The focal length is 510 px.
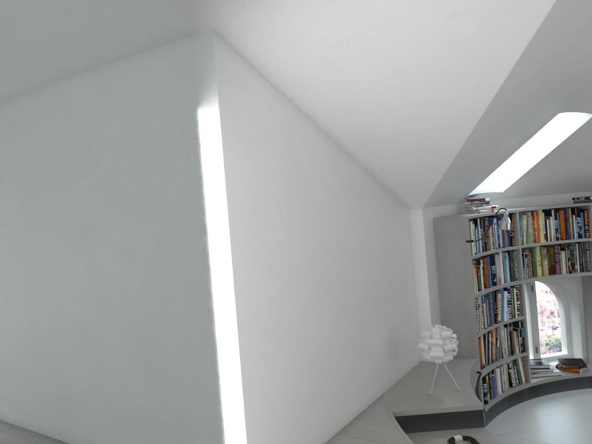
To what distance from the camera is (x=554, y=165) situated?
17.9 feet

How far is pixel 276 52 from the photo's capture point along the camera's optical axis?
2.90 metres

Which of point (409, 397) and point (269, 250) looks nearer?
point (269, 250)

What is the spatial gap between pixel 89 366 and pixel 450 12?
126 inches

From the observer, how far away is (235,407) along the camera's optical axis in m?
2.84

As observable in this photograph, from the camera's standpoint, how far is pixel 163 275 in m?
3.10

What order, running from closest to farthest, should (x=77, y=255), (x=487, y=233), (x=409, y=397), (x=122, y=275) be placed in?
(x=122, y=275), (x=77, y=255), (x=409, y=397), (x=487, y=233)

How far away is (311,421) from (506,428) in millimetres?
2584

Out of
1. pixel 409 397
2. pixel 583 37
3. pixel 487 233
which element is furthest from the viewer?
pixel 487 233

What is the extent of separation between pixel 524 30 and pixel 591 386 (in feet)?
15.9

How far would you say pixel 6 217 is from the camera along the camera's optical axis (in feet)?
13.4

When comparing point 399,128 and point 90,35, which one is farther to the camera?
point 399,128

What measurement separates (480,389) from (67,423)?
364cm

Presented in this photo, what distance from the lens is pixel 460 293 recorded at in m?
4.99

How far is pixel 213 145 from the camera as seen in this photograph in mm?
2820

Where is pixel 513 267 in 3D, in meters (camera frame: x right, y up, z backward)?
(2.34, -0.66, -5.53)

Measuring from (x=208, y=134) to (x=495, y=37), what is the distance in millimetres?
1557

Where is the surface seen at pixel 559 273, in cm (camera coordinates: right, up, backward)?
(294, -75, -572)

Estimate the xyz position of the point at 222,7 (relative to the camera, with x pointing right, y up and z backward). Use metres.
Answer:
(-0.37, 1.01, -2.60)

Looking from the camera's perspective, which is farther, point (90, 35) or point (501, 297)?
point (501, 297)

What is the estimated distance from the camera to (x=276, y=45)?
283 cm

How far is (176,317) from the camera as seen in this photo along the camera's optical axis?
3.06 metres

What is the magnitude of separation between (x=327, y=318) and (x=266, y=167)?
1.19 m
